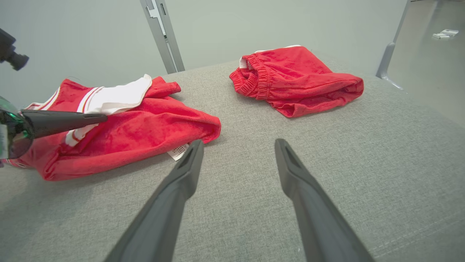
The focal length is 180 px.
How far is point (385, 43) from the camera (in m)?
0.822
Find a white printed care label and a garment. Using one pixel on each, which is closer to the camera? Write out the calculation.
White printed care label: pixel (175, 153), depth ~ 22.9 cm
Garment: pixel (281, 75), depth ~ 26.0 cm
Compare the depths: 22.9 < 26.0
Answer: white printed care label
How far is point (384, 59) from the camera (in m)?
0.855
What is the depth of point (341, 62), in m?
0.408
